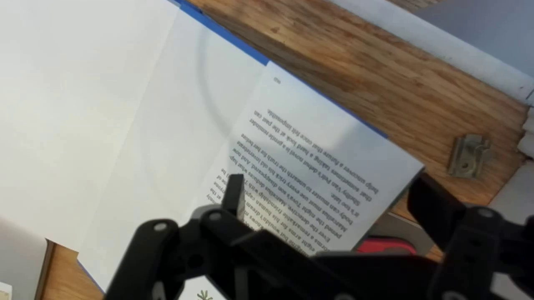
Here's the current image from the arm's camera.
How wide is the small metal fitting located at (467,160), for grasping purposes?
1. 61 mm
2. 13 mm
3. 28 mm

3

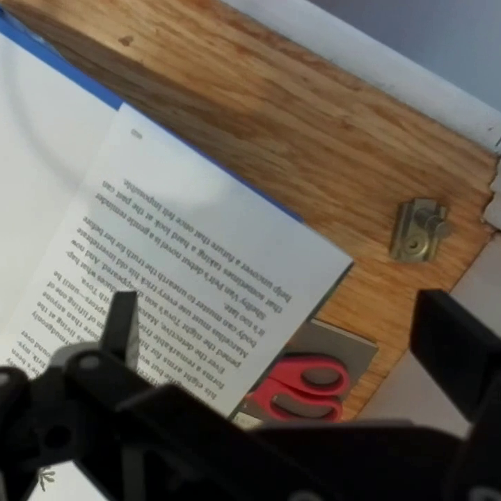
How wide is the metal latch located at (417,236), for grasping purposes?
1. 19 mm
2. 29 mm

2

